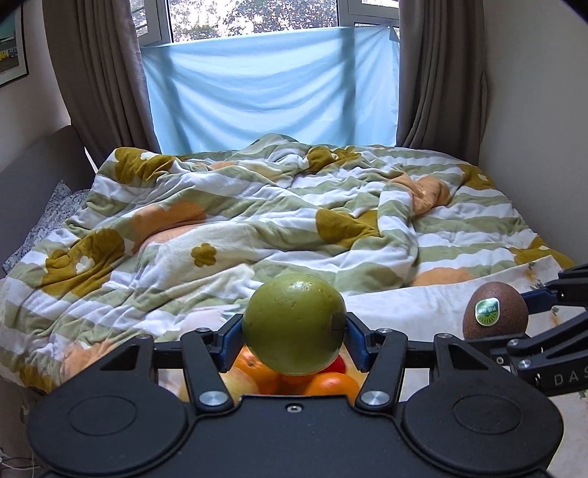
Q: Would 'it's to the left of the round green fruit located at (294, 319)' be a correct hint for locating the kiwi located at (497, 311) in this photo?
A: no
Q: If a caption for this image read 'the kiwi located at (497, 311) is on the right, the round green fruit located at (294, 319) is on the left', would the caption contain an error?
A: no
